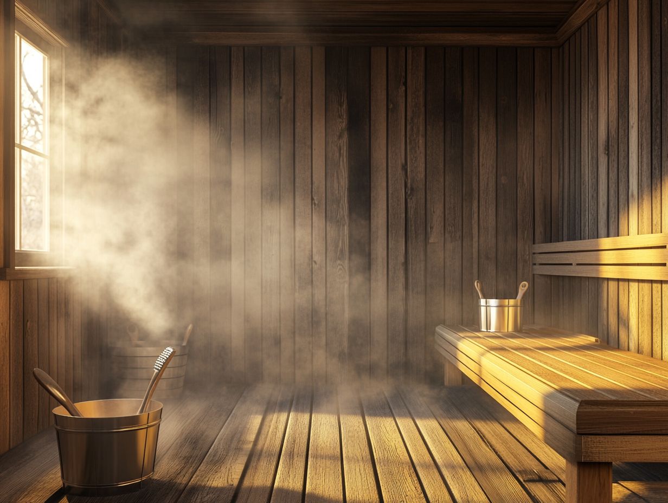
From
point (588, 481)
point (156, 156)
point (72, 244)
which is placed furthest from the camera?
point (156, 156)

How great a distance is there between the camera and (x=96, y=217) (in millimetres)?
2863

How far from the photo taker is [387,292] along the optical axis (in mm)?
3164

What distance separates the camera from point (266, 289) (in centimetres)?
316

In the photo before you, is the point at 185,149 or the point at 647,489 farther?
the point at 185,149

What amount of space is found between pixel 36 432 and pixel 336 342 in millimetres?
1509

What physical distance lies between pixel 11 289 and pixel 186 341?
1.03m

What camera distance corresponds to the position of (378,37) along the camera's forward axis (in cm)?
315

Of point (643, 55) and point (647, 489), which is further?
point (643, 55)

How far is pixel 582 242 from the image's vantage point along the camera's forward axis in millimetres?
2635

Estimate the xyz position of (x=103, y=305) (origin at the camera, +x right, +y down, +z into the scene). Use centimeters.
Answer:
(-118, 28, 293)

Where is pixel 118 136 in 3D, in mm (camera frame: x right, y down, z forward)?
(-1141, -610, 3035)

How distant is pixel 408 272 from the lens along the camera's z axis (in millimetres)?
3172

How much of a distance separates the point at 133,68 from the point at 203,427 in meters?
1.95

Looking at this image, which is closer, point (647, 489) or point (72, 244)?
point (647, 489)

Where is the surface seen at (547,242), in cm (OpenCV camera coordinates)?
(119, -5, 320)

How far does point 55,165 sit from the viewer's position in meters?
2.50

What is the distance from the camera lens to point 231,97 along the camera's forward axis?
10.4 feet

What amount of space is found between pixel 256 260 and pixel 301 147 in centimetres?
68

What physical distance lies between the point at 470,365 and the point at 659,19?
1.51 meters

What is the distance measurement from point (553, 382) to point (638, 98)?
1.46 meters

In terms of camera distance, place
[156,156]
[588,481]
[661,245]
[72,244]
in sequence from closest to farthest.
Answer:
[588,481] → [661,245] → [72,244] → [156,156]

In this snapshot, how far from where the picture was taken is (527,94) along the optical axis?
3.21m
